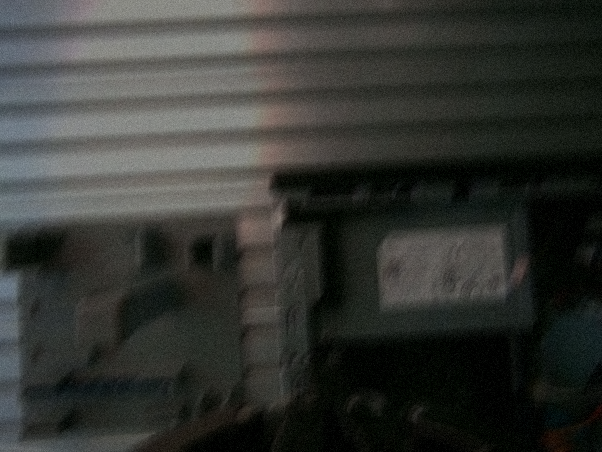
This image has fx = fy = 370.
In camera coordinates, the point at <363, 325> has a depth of 221 millimetres.
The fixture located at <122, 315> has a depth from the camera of 236 millimetres.
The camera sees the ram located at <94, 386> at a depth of 354 millimetres.
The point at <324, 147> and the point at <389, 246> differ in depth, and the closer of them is the point at <389, 246>.
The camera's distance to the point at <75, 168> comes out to 378 millimetres.
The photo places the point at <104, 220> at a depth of 371 millimetres.
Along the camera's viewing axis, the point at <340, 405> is 110 millimetres out.
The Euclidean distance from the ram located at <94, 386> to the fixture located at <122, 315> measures 174 millimetres.
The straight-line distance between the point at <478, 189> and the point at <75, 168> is 372 millimetres.
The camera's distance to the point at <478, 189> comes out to 215 millimetres.
